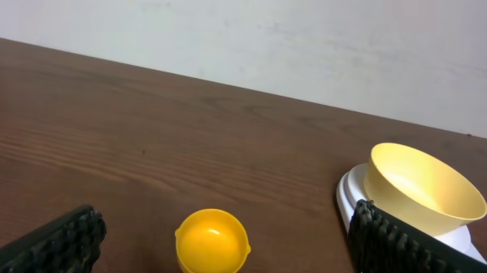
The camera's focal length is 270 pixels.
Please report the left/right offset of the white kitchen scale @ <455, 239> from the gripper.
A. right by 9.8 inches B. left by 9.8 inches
A. right by 9.8 inches
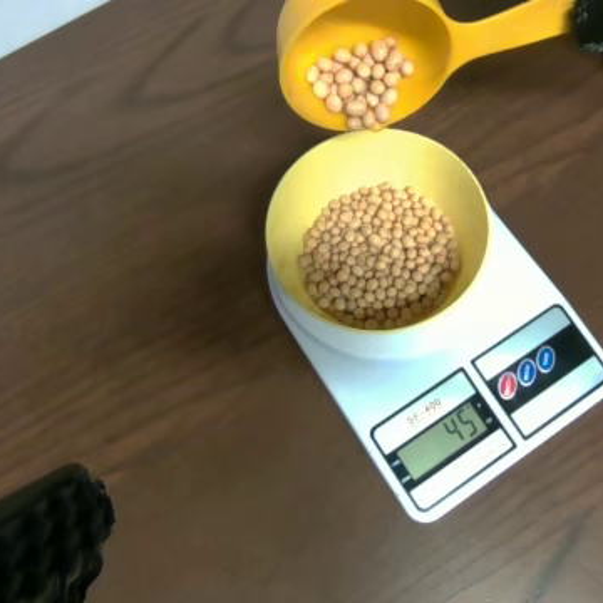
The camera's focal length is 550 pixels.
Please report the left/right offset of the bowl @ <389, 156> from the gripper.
Right by 0.5 inches.
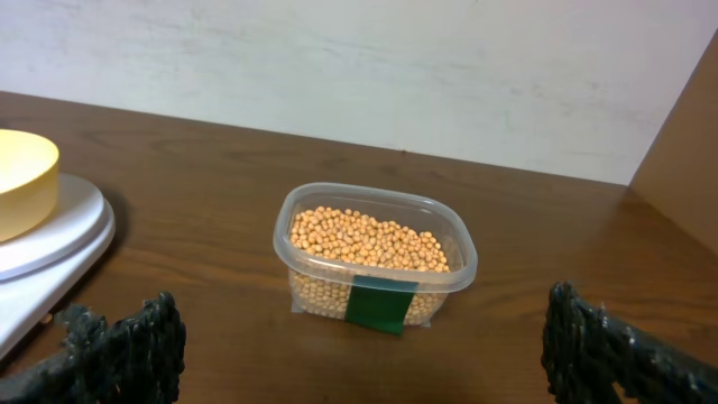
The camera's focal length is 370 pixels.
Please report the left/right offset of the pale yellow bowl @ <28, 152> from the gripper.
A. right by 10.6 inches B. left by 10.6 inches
B. left by 10.6 inches
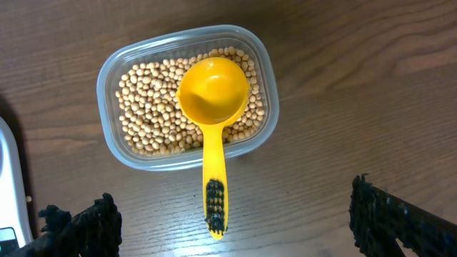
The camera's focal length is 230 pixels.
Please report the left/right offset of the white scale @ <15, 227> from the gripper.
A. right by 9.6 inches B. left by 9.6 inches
B. left by 9.6 inches
